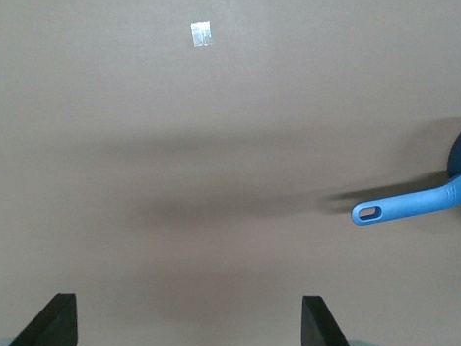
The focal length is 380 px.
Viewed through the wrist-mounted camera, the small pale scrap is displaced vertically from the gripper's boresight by 19.2 centimetres up.
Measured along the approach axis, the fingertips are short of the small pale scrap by 35.1 centimetres.
